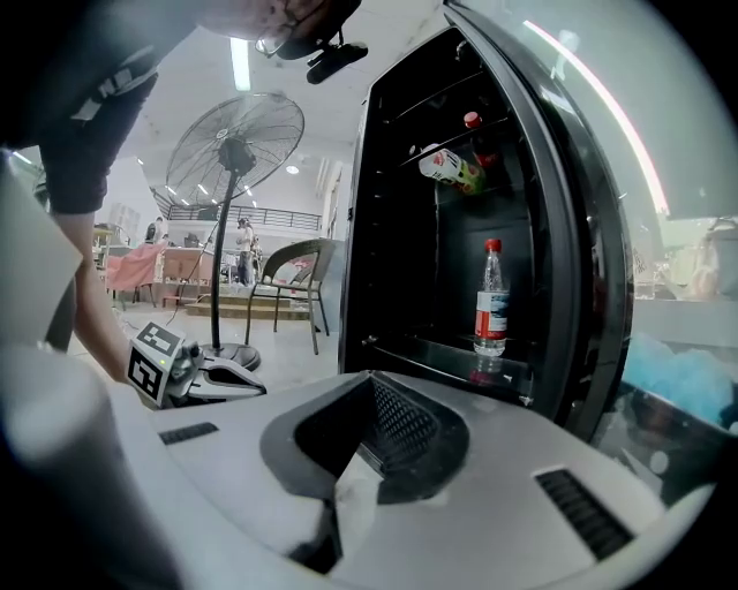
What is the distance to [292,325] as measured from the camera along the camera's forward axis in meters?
1.611

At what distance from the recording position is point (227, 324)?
4.382ft

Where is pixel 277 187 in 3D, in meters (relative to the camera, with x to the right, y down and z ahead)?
(-3.789, -4.101, 5.753)

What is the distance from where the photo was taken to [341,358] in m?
0.358

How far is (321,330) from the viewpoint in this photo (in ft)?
4.789

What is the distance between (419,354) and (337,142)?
3.617 meters

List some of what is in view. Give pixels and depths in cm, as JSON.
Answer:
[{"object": "red label", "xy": [492, 300], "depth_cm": 29.2}]

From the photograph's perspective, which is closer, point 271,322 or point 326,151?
point 271,322

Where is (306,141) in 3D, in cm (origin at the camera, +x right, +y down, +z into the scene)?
(-114.7, -256.2, 231.1)

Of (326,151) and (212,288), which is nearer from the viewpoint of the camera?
(212,288)

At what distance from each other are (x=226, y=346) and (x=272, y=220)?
6.976 meters

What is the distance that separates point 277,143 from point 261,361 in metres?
3.335

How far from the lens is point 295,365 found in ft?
2.535

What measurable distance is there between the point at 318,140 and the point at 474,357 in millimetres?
3644

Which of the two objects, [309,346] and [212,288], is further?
[309,346]

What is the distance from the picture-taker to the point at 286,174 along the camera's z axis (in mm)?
5694

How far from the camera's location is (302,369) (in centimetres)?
74.4

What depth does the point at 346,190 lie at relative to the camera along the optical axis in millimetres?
3142
